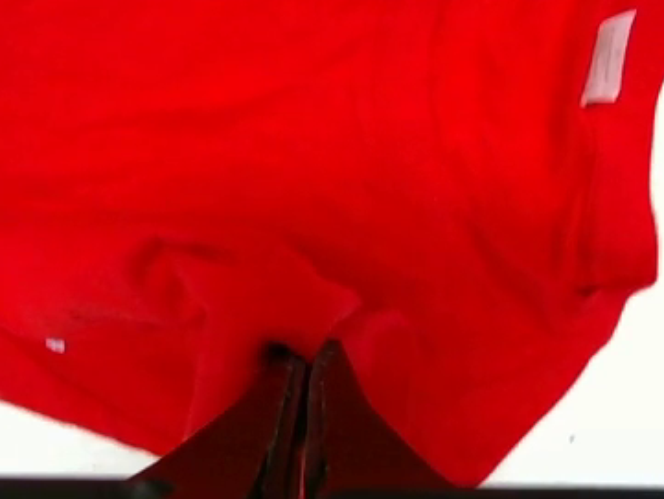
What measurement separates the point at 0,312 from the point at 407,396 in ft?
0.476

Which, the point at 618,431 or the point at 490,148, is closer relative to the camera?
the point at 490,148

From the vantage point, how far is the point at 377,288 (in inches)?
10.13

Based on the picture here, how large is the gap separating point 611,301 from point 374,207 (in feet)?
0.299

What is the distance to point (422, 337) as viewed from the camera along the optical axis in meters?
0.258

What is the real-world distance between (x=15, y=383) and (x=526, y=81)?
0.690 ft

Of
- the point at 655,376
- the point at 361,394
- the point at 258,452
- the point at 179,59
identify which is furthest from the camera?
the point at 655,376

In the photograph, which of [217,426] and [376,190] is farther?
[376,190]

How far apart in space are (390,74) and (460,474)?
0.486 feet

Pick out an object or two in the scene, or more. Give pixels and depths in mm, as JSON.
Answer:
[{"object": "small white label", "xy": [606, 56], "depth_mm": 242}]

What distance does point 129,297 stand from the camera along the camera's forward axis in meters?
0.246

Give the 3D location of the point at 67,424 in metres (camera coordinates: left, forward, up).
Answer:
(0.098, 0.264, -0.065)

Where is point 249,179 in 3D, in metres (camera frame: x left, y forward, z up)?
(0.029, 0.251, 0.024)

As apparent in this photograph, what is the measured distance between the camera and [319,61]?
0.809 ft

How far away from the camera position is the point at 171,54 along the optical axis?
0.242 metres

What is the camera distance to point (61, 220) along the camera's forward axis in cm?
25.1

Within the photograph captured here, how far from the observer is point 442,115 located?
0.821 ft

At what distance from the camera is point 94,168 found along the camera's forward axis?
0.248m
